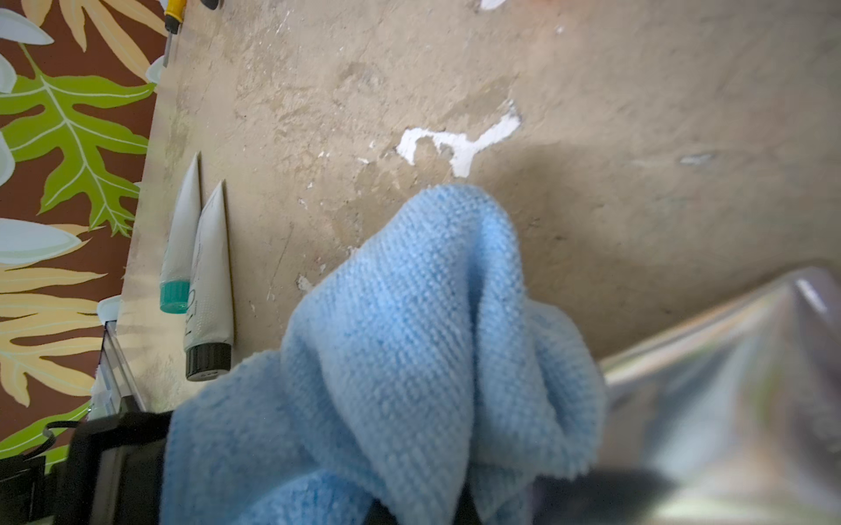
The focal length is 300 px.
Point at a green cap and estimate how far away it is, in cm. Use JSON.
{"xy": [176, 288], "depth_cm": 25.7}
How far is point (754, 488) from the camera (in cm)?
7.3
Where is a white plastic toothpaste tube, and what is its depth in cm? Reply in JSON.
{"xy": [208, 336], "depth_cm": 21.6}
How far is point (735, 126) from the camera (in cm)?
8.1
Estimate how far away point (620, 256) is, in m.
0.094
